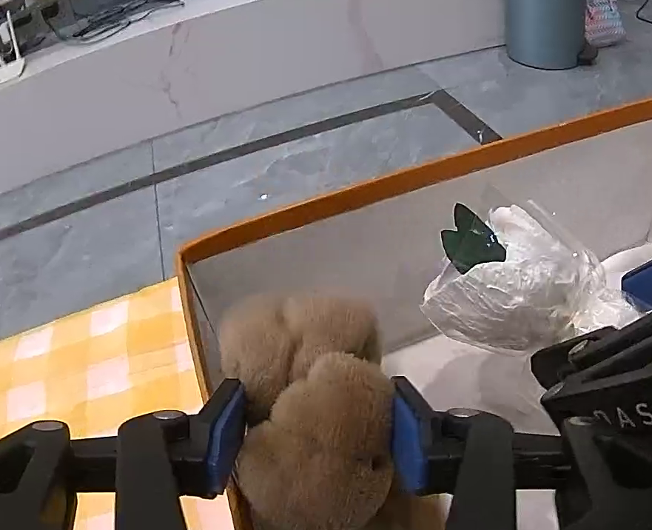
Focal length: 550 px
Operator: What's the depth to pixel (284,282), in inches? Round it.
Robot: 10
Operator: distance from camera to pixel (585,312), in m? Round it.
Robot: 0.20
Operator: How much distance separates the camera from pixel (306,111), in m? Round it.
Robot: 1.44
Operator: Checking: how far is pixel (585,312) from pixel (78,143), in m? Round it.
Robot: 1.49
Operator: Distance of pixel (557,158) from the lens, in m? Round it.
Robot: 0.26
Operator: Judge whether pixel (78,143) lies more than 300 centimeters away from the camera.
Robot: No
